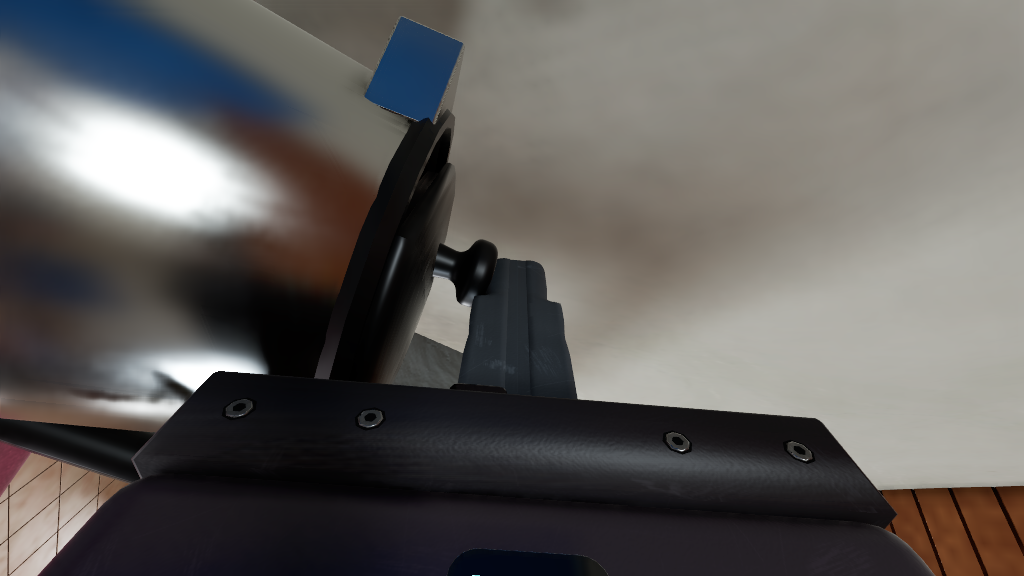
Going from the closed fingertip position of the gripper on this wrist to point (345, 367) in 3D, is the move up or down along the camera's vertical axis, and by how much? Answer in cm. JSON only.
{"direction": "down", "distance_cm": 2.0}

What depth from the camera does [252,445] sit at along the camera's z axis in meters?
0.06

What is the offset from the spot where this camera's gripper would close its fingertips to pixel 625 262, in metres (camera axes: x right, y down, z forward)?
(0.094, -0.019, 0.193)

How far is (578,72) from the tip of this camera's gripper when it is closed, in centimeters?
12.5

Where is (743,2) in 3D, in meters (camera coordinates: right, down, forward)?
(0.096, -0.119, 0.178)

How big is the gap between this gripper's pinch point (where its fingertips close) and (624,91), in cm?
12.9

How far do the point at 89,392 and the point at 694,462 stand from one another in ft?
0.40

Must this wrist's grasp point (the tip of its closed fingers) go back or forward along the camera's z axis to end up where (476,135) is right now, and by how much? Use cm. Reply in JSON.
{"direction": "forward", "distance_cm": 10.2}

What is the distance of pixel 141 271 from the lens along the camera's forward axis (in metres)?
0.08

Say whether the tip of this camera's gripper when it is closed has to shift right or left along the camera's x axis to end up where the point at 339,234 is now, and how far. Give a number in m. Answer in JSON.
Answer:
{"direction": "left", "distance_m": 0.038}

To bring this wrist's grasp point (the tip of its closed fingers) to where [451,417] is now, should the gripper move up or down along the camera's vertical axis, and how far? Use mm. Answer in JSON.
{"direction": "down", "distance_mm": 23}

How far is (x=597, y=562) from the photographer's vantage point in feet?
0.17

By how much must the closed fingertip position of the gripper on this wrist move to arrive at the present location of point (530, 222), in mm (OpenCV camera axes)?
(13, -49, 167)

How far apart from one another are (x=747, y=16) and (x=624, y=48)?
51mm

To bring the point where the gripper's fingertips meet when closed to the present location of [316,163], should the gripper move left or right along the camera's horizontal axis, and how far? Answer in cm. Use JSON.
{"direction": "left", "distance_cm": 4.3}

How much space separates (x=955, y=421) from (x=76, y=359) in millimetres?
784

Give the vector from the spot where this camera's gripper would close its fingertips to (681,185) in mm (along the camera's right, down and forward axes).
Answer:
(106, -63, 107)

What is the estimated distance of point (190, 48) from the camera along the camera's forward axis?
8.9 cm

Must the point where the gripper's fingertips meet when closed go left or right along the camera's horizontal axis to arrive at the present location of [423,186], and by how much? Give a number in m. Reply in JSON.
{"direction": "left", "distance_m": 0.032}

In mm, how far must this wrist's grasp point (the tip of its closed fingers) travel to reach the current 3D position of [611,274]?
231
